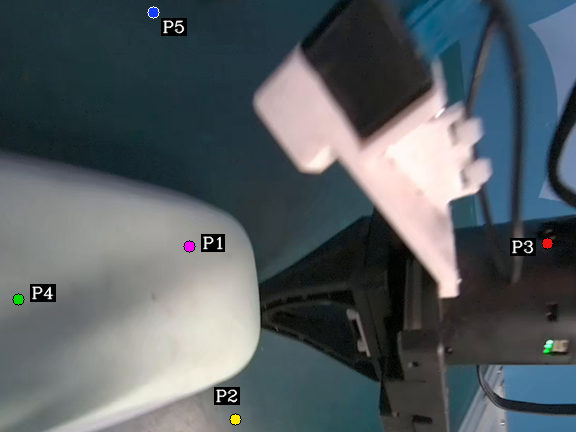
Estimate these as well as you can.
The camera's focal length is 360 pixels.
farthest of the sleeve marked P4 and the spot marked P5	the spot marked P5
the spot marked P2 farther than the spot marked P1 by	58 mm
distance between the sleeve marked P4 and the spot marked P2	134 mm
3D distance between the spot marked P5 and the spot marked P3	187 mm
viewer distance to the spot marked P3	124 mm
